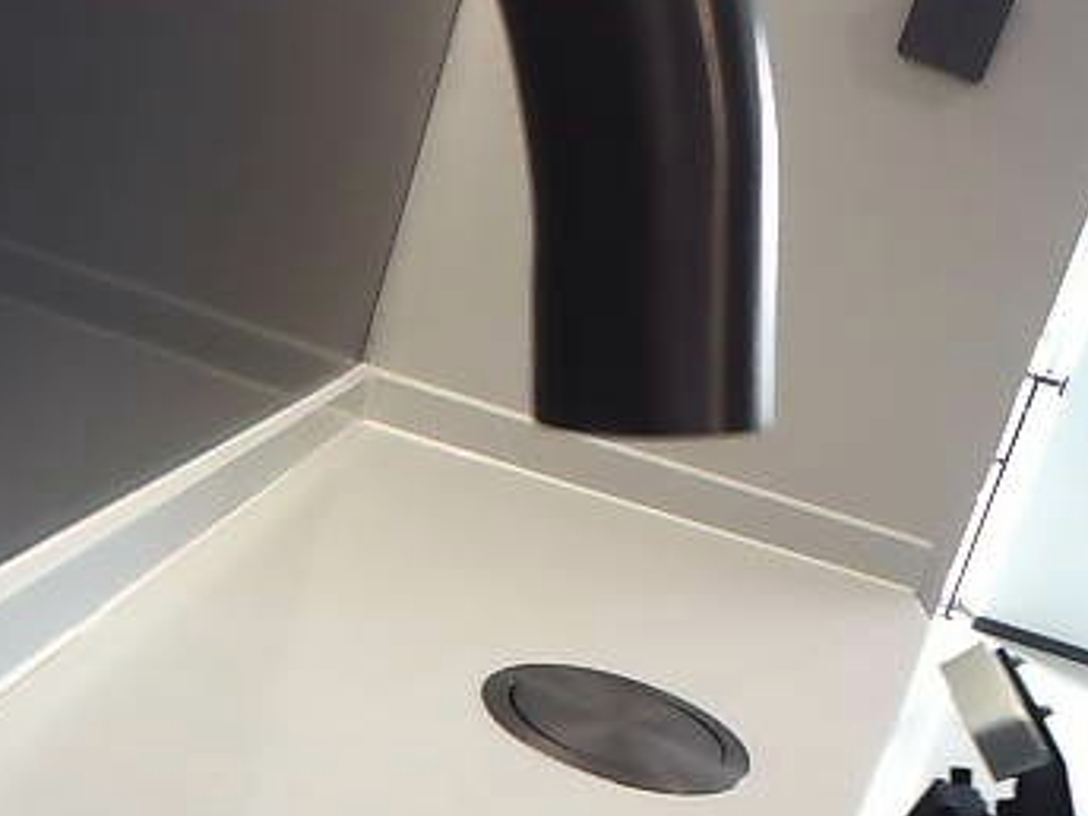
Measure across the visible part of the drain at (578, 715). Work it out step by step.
Physical size ≈ 16.6 cm
Edge pixels: (484, 684), (745, 771)
Size in pixels = √((745 - 484)² + (771 - 684)²) = 275 px
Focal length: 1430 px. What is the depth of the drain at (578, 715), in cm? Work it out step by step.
Distance = focal length · physical size / size in pixels = 1430 · 16.6 / 275 = 86.3 cm
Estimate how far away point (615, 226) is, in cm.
12.2
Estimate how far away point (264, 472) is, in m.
1.066
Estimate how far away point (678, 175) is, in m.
0.121
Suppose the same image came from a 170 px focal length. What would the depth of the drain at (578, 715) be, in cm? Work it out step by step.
Distance = focal length · physical size / size in pixels = 170 · 16.6 / 275 = 10.3 cm
